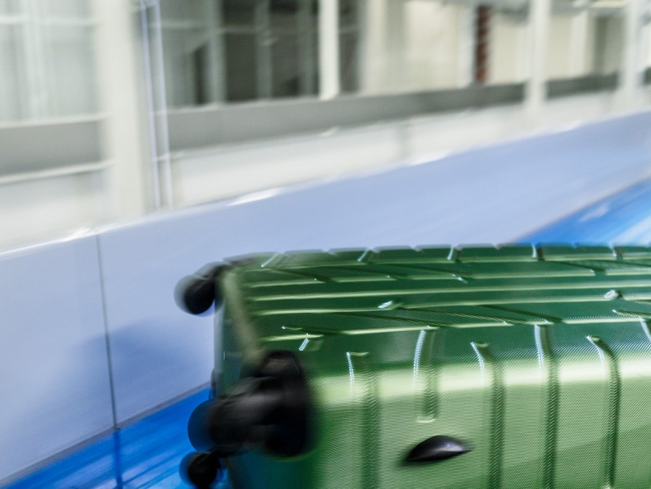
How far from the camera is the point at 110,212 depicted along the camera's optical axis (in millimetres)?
2310

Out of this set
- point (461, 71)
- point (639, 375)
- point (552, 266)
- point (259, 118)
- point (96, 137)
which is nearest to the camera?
point (639, 375)

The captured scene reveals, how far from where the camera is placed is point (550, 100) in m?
12.2

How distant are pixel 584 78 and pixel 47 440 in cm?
1347

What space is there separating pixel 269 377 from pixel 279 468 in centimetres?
12

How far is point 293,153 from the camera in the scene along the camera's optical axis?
6711 mm

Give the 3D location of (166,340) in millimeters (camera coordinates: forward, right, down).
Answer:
(2128, -385, 236)

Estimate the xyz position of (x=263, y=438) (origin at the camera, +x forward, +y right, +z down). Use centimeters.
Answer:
(100, -7, 23)

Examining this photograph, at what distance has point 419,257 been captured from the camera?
67.5 inches

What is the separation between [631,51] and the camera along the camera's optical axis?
6.68 metres

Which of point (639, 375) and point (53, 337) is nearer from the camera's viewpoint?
point (639, 375)

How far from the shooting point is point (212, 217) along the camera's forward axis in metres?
2.30

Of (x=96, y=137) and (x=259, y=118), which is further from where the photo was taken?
(x=259, y=118)

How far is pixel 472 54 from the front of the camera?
14.4m

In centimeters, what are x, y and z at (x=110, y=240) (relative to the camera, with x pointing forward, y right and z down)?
(198, -48, -1)

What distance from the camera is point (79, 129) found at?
5.94 m

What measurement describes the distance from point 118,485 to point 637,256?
3.81ft

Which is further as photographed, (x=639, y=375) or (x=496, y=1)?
(x=496, y=1)

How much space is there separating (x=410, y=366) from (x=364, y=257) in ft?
2.27

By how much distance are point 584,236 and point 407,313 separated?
301 cm

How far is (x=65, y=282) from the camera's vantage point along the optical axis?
1869 millimetres

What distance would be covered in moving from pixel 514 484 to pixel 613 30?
67.1 ft

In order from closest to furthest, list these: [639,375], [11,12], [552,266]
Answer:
[639,375]
[552,266]
[11,12]
